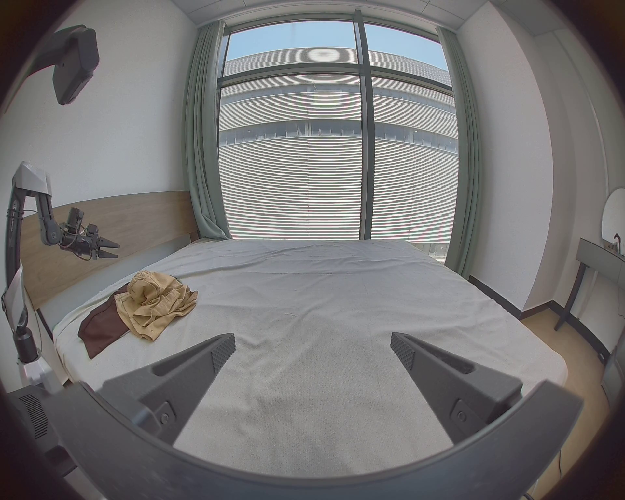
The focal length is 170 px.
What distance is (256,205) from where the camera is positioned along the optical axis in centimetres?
149.3

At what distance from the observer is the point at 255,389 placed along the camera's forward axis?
0.925 ft

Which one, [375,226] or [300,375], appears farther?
[375,226]

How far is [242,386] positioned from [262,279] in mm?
508

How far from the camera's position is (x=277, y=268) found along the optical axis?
87.9 centimetres

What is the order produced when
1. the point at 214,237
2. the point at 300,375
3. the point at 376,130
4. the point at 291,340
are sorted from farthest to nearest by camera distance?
the point at 214,237, the point at 376,130, the point at 291,340, the point at 300,375

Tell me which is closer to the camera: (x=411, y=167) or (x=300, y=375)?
(x=300, y=375)

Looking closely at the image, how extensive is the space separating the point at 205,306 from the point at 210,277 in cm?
25.6

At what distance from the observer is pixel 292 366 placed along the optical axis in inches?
13.53

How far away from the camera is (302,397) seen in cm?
27.0

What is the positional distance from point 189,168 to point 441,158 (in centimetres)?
233.6

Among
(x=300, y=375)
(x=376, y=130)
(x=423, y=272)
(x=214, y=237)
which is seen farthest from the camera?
(x=214, y=237)

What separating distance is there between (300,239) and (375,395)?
141.2 centimetres

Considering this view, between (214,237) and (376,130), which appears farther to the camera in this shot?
(214,237)

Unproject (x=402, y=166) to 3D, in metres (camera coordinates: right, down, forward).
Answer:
(0.803, -0.748, 1.300)

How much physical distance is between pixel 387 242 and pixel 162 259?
1751 mm

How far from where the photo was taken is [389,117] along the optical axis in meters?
1.182

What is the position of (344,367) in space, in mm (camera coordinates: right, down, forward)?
(75, 268, 334)

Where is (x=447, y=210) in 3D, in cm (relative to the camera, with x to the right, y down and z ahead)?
(134.8, -39.9, 138.1)

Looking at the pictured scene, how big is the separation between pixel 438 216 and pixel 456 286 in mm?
1074

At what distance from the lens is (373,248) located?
47.37 inches

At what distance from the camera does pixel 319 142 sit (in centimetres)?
135.3

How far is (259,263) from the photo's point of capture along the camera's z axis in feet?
3.094
